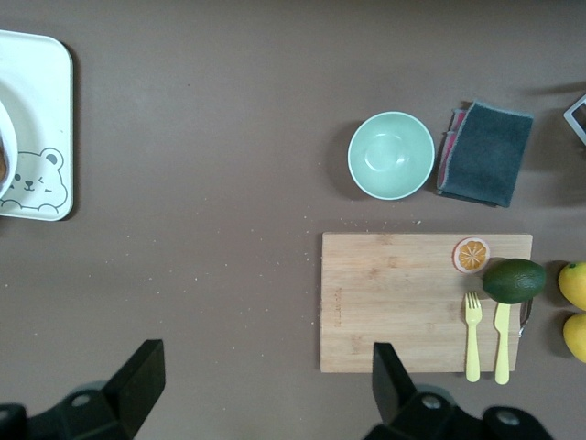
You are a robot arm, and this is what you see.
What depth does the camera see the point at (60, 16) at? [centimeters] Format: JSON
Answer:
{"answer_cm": 49.6}
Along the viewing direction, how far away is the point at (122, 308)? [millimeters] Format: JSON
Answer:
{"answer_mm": 580}
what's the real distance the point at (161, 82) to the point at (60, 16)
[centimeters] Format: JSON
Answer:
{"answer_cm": 16.2}
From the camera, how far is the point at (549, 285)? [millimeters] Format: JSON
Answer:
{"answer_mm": 574}
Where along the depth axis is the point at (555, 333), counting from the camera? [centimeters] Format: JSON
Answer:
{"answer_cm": 59.1}
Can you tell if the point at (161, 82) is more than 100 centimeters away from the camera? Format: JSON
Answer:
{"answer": false}
